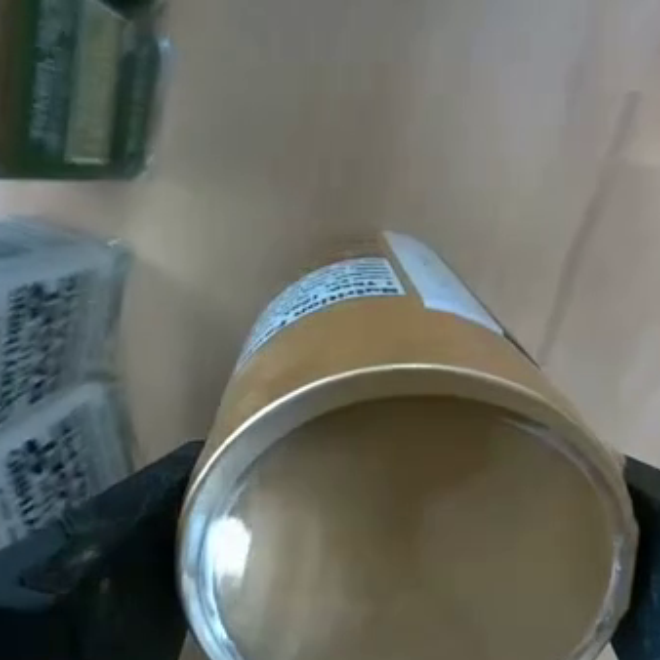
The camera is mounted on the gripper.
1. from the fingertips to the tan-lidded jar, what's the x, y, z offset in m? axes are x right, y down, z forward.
(-0.001, 0.002, -0.030)
